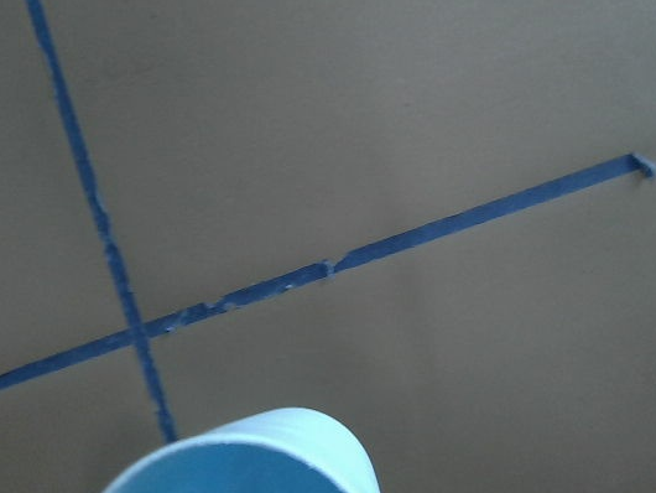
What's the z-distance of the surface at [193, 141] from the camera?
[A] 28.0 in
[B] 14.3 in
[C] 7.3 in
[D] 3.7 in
[B]
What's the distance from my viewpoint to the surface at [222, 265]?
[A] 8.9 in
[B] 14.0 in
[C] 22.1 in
[B]
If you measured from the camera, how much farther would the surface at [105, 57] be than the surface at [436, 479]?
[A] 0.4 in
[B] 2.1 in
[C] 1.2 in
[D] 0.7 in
[B]
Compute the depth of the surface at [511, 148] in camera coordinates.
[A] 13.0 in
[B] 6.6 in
[A]
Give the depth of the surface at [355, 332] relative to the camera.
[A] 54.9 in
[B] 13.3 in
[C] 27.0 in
[B]
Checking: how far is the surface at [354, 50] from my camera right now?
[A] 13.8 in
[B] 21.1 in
[A]
